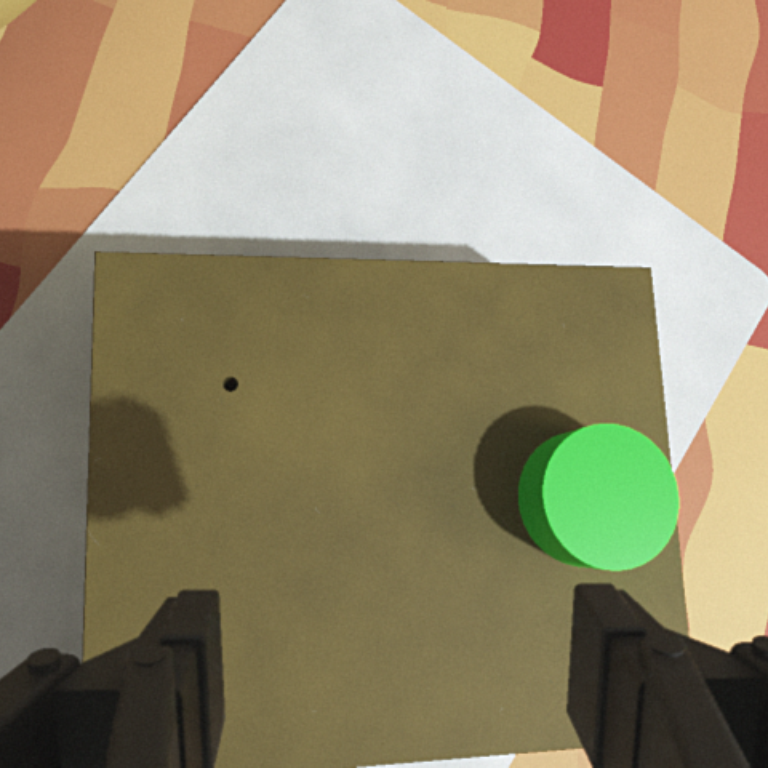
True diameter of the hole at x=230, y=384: 0.005m
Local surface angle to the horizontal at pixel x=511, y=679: 0 degrees
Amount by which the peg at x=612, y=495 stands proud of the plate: 0.020m
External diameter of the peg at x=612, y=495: 0.044m
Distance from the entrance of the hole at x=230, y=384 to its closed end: 0.009m
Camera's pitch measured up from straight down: 16 degrees
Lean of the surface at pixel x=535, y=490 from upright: 0 degrees
